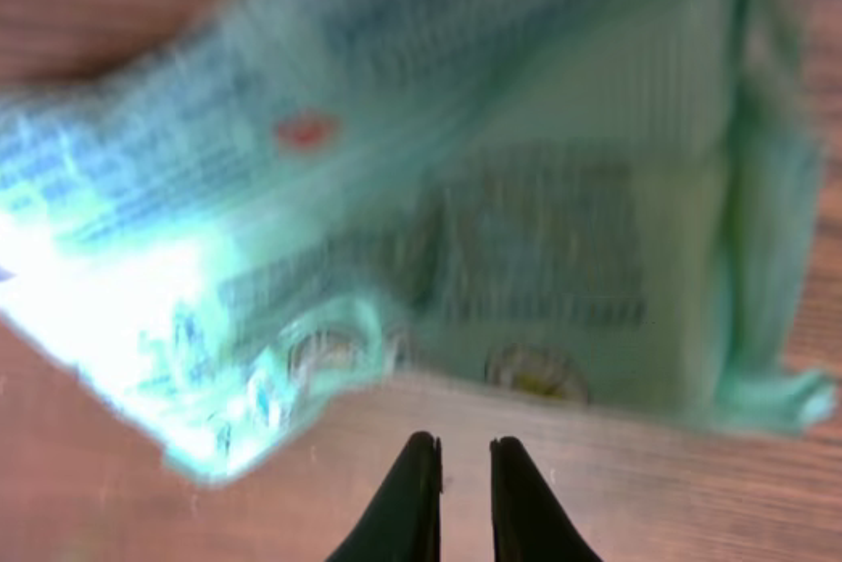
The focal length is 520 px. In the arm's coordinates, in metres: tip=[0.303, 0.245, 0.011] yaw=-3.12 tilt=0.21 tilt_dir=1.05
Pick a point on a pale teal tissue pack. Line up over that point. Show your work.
Pale teal tissue pack: pixel (469, 181)
Spot straight below the gripper: (489, 387)
Error right in the image: about -0.003 m
Error up in the image: about 0.050 m
Image right, in the arm's axes = (cos(yaw), sin(yaw)) = (cos(-3.12), sin(-3.12)) = (-1.000, -0.022)
Image up, in the arm's axes = (-sin(yaw), cos(yaw)) = (0.022, -1.000)
Move = error right * image right + error up * image up = -0.003 * (-1.000, -0.022) + 0.050 * (0.022, -1.000) = (0.004, -0.050) m
Goal = tip + move = (0.303, 0.245) + (0.004, -0.050) = (0.307, 0.195) m
Distance to move = sqrt(0.004^2 + (-0.050)^2) = 0.050 m
Lined up already (within 0.02 m)? 0.050 >= 0.02, so no
